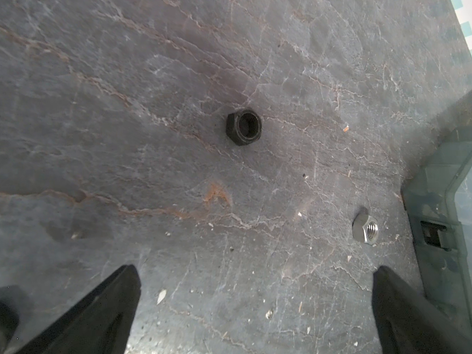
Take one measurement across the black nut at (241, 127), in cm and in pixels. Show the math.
Physical span: about 2.4 cm
Opposite edges: (226, 133), (261, 121)
Span in pixels = sqrt((261 - 226)^2 + (133 - 121)^2) = 37 px
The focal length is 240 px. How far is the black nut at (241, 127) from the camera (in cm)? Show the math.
Distance = focal length * physical span / span in pixels = 240 * 2.4 / 37 = 15.6 cm
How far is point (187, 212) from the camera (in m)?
0.137
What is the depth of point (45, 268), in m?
0.103
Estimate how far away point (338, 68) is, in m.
0.219
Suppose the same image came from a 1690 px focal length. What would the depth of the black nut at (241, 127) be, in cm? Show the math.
Distance = focal length * physical span / span in pixels = 1690 * 2.4 / 37 = 109.6 cm
